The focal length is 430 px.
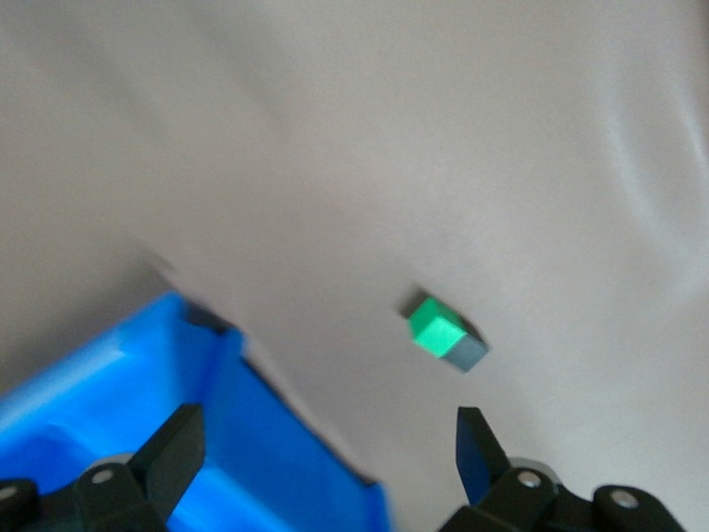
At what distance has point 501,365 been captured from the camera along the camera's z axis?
0.433m

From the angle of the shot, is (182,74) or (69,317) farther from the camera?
(69,317)

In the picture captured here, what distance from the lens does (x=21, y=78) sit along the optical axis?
30.7cm

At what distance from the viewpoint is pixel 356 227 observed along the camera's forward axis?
0.367 meters

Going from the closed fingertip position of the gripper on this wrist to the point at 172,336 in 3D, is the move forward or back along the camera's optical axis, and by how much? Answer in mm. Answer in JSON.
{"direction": "forward", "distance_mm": 141}

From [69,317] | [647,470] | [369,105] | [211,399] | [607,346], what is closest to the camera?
[211,399]

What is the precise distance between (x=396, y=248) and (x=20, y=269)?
1.075ft

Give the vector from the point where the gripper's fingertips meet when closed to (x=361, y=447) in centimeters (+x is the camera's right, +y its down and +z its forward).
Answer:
(1.5, 13.3, 31.0)

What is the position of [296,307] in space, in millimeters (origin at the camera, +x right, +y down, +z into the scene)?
(-57, 34, 398)

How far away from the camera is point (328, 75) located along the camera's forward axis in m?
0.315

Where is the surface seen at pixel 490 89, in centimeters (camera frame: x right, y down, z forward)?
(10.0, -13.7, 32.4)

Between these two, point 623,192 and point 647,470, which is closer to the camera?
point 623,192

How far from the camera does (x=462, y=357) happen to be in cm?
38.3

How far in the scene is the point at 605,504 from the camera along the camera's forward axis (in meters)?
0.093

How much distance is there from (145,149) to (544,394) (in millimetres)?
444

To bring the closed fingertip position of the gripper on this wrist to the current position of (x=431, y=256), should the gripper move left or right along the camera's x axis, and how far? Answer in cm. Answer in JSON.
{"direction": "right", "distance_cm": 7.5}

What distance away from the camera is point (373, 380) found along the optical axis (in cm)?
43.5

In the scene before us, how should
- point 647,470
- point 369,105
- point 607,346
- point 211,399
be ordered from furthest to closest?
point 647,470
point 607,346
point 369,105
point 211,399

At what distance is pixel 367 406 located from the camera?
0.450m

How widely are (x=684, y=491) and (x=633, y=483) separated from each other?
7.2 cm

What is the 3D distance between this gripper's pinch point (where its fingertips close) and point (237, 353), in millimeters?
232

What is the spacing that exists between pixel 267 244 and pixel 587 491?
1.607 feet

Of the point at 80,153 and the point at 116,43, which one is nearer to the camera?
the point at 116,43

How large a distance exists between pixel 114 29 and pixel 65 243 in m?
0.177

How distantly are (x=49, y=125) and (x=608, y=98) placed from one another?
1.400 ft

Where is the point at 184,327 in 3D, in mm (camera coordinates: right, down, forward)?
(-132, 43, 325)

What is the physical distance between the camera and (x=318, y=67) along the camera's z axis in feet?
1.025
